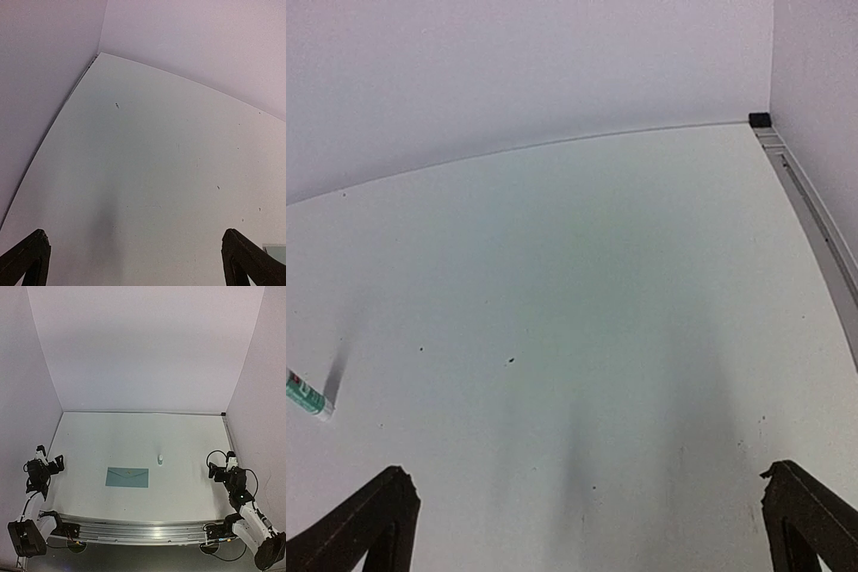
To line up with the tube at (x=294, y=387), the gripper must shift left.
To be level with the tube at (x=294, y=387), the gripper must still advance 14.1 centimetres.
